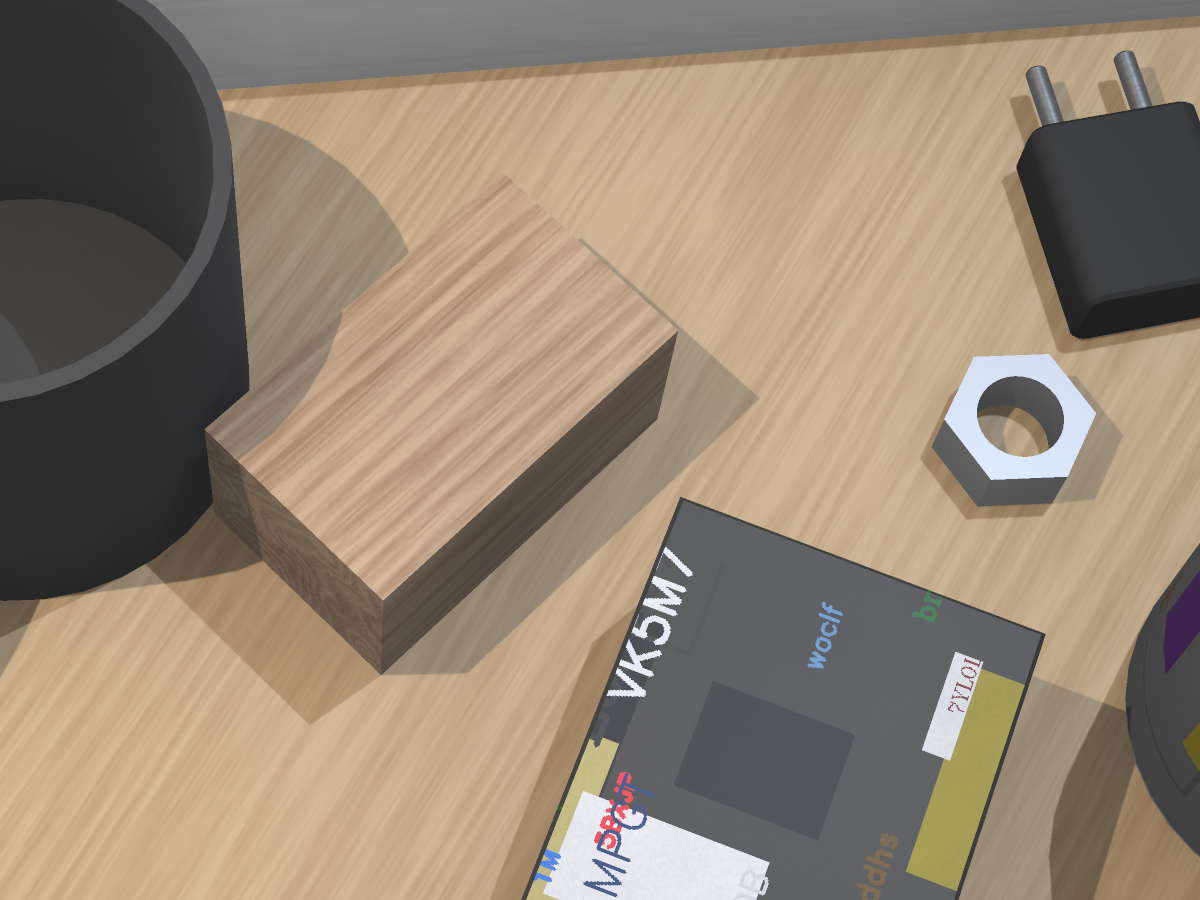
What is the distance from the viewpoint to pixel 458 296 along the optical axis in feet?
1.72

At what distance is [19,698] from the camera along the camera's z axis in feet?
1.74

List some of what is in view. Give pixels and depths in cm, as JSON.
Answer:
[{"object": "nut", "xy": [1031, 395], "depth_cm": 56.1}]

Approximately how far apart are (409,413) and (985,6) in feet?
0.53

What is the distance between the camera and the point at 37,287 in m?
0.56

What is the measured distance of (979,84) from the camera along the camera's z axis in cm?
59.7

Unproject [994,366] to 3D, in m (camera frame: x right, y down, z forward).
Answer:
(0.076, -0.016, 0.556)

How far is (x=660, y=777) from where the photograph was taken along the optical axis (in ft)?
1.58

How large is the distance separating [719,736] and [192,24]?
0.18 m

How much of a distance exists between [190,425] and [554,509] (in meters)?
0.08

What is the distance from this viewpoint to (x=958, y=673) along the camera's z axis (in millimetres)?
494

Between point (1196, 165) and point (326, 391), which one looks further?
point (1196, 165)

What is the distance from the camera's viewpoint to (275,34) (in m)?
0.57

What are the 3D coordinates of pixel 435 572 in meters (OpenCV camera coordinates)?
(-0.029, 0.022, 0.513)

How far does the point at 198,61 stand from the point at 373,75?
0.343 ft

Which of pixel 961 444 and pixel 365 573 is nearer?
pixel 365 573

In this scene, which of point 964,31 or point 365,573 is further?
point 964,31

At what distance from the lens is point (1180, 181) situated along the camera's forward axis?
569mm
